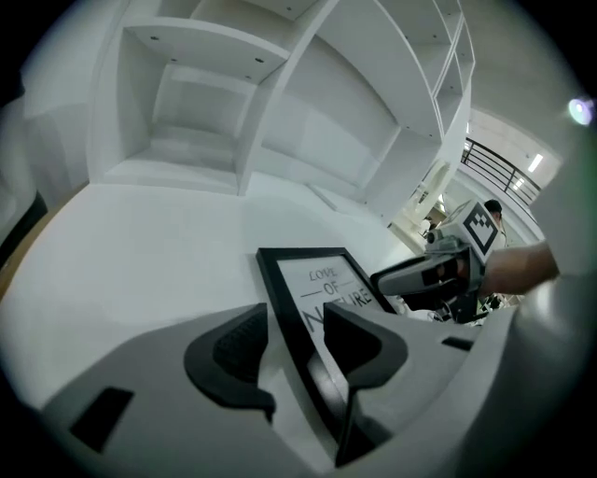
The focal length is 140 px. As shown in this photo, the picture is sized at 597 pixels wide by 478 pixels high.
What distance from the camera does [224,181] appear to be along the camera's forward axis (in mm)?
243

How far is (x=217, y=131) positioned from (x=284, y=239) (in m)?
0.407

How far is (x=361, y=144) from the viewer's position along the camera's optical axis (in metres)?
0.562

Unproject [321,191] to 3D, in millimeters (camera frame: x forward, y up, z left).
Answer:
(520, 172, -91)

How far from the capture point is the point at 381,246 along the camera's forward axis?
38.5 centimetres

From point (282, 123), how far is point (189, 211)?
42.6 cm

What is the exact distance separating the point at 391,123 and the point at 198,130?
84.6 centimetres

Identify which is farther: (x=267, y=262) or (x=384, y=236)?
(x=384, y=236)

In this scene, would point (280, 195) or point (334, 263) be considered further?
point (280, 195)

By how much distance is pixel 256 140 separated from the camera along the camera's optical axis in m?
0.198

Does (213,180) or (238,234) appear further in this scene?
(213,180)

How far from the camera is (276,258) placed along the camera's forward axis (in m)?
0.158

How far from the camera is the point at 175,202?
6.47 inches

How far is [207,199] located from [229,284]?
0.515 feet

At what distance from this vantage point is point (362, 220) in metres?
0.509

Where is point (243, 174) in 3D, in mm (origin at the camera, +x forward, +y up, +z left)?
(228, 111, 95)

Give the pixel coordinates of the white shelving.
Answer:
(215, 102)

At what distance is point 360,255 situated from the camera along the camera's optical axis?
28.0 centimetres
